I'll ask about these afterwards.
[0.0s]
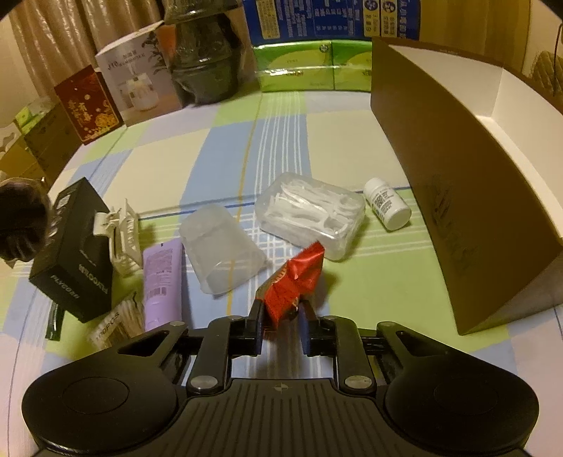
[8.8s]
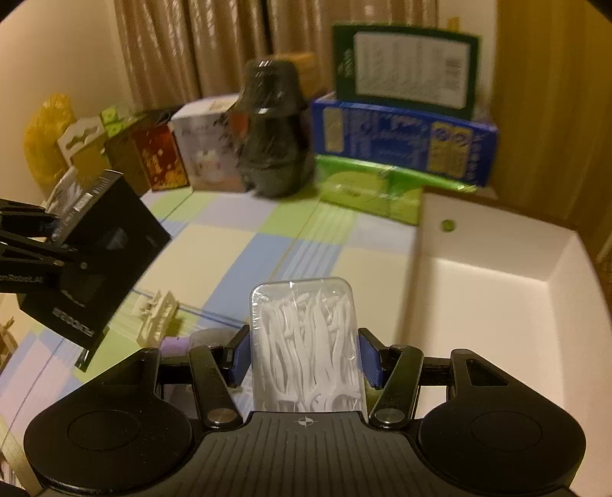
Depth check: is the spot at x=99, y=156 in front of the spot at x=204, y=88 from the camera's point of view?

yes

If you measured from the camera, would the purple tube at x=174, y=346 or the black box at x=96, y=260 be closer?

black box

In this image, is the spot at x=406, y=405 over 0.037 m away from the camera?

yes

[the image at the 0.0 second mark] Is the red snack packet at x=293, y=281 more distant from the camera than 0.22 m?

no

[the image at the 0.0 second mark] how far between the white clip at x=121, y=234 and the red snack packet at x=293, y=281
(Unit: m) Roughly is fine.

0.18

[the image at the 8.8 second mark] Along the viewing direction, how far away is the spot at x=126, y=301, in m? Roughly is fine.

0.39

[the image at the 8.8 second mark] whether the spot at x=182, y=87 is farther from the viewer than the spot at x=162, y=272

yes

